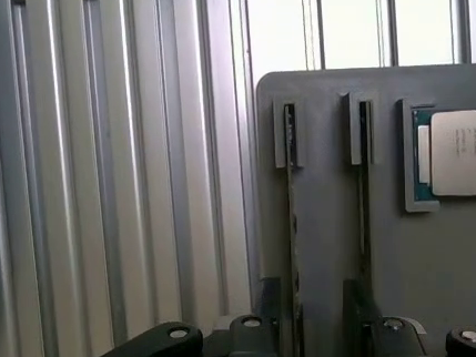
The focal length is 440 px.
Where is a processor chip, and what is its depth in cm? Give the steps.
Pixel: (469, 151)
Edges: (469, 110), (469, 195)
Apparent size = 195 - 110 = 85 px
True size ≈ 4.2 cm
Depth = focal length * true size / apparent size = 440 * 4.2 / 85 = 21.7 cm
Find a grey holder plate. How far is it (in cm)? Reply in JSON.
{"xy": [465, 264], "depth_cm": 23.2}
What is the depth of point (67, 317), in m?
0.243
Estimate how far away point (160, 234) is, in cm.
24.1
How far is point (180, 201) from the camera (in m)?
0.241
